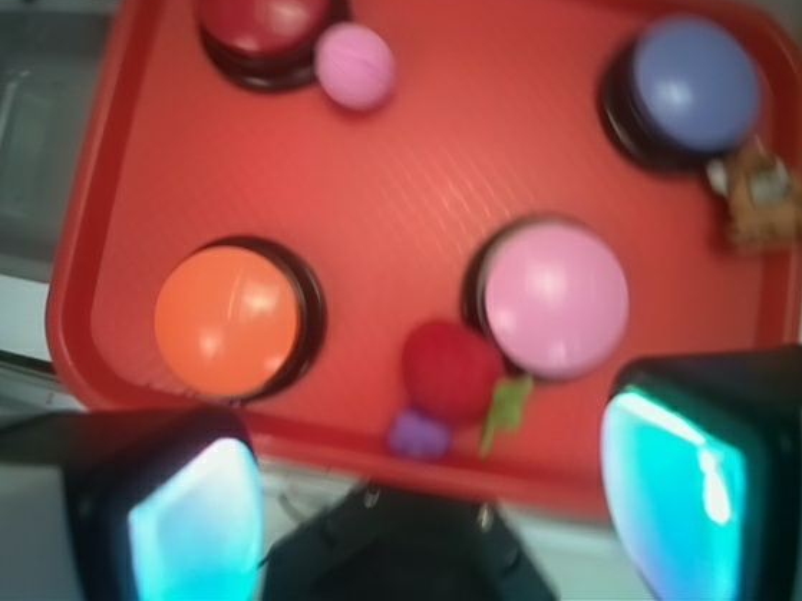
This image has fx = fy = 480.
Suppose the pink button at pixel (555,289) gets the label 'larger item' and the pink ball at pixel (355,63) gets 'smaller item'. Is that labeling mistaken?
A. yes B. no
B

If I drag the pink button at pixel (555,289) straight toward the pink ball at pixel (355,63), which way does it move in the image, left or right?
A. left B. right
A

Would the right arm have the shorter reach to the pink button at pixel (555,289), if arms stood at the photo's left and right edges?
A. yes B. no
A

